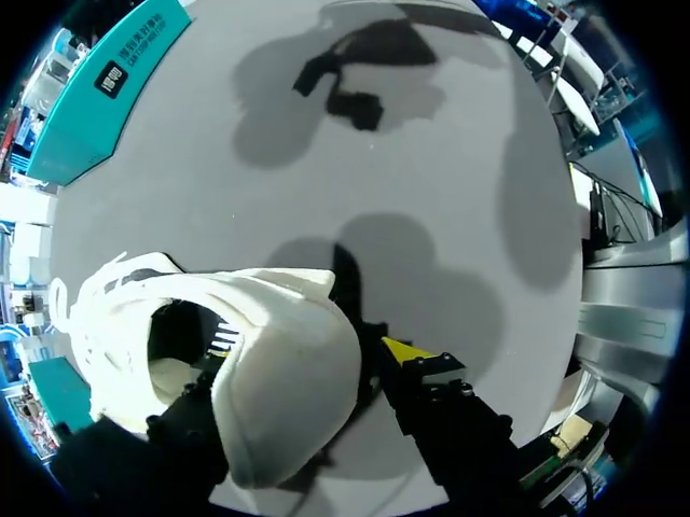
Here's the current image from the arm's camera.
Q1. Along the viewing direction, how far away is the surface at (506,389)?
A: 0.14 metres
B: 0.28 metres
C: 0.07 metres
D: 0.04 metres
A1. A

Q2. How far is it from the surface at (249,197) over to the surface at (283,261)?
A: 0.06 metres
B: 0.01 metres
C: 0.11 metres
D: 0.03 metres
A2. A

Q3. Is the surface at (272,189) out past 0.1 metres from the camera?
A: No
B: Yes
A3. B

